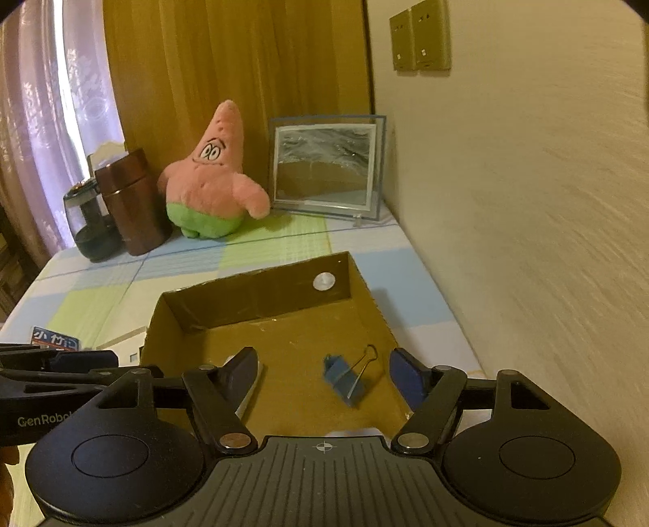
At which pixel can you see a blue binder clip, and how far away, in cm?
(344, 378), 23.1 cm

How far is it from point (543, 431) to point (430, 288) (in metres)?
0.32

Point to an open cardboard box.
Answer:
(243, 279)

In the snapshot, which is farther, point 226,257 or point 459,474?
point 226,257

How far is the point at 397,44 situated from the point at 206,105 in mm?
353

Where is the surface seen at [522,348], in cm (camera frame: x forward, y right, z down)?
(19.4, 15.4, 5.3)

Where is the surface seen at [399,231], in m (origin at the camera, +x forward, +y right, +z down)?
(0.460, 0.119, -0.076)

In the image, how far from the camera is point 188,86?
0.43 meters

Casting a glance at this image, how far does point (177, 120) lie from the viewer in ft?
1.54

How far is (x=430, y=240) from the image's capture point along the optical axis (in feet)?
1.21

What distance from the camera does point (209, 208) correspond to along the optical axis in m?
0.45

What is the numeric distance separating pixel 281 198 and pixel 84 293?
1.373 feet

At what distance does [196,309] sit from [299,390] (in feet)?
0.48

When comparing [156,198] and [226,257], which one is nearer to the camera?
[226,257]

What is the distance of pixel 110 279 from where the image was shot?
45.6 centimetres

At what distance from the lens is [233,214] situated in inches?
18.80

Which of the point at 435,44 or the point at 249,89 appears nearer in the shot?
the point at 435,44

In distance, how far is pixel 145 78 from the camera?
40.3cm

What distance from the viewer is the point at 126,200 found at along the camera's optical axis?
45.3 centimetres
